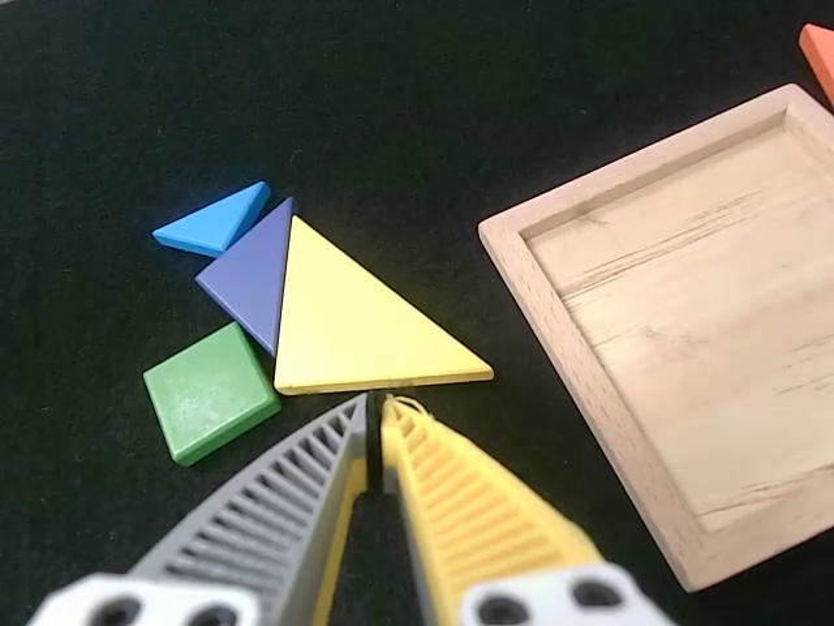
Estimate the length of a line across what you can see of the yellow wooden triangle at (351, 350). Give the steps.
Physical size: about 3.8 cm
Edges: (319, 392), (395, 294)
Apparent size = sqrt((395 - 319)^2 + (392 - 294)^2) = 124 px
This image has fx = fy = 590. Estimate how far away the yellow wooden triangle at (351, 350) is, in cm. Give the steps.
Depth = focal length * physical size / apparent size = 590 * 3.8 / 124 = 18.1 cm
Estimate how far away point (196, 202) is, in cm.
23.1
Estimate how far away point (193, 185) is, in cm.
23.6
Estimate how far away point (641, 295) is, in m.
0.174
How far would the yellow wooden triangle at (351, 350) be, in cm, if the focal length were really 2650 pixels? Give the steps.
Depth = focal length * physical size / apparent size = 2650 * 3.8 / 124 = 81.2 cm
